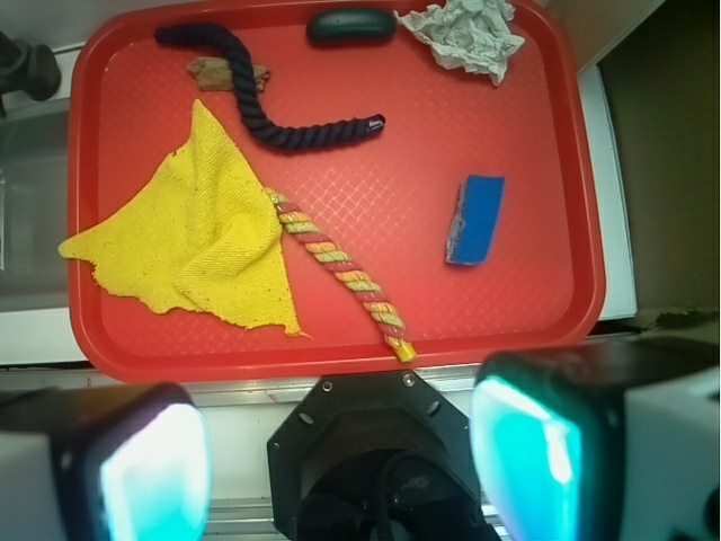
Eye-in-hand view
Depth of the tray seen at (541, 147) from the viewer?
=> 0.345 m
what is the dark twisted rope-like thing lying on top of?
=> it's lying across a small brown crumpled item on the tray.
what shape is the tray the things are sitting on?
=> a rectangle with rounded corners
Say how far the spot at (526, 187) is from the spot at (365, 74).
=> 0.185 m
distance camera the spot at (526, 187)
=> 0.342 m
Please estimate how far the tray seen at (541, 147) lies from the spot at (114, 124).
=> 0.406 m
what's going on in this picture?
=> a robot gripper is above a red tray holding a yellow cloth, two twisted rope-like things, a blue sponge, a dark green oblong object, crumpled white paper and a small brown item.
